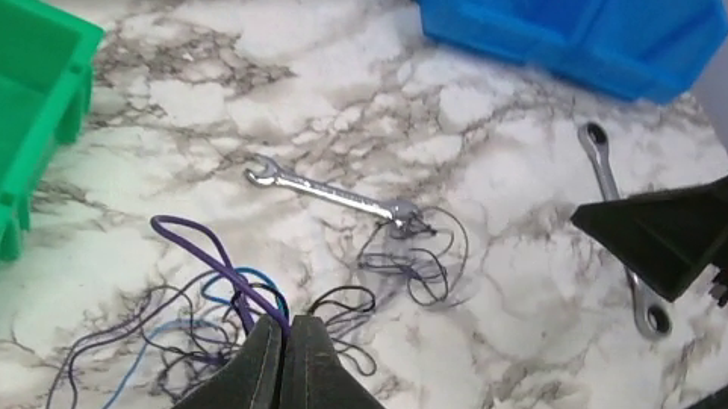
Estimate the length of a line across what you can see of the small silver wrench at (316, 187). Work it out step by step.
True size ≈ 13.3 cm
Opposite edges: (257, 169), (412, 217)
Apparent size = sqrt((412 - 257)^2 + (217 - 169)^2) = 162 px
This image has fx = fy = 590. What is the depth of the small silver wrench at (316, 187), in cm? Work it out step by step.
Distance = focal length * true size / apparent size = 590 * 13.3 / 162 = 48.4 cm
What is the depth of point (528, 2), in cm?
62.9
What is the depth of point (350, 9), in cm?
55.0
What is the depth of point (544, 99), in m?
0.618
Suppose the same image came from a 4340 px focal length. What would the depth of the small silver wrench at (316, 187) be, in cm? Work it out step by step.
Distance = focal length * true size / apparent size = 4340 * 13.3 / 162 = 356.3 cm
